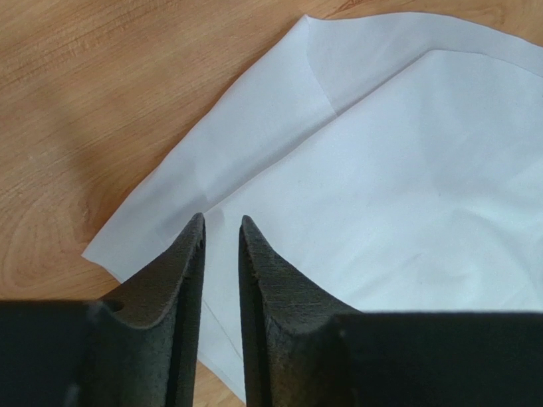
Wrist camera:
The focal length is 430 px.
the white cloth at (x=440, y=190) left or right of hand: Right
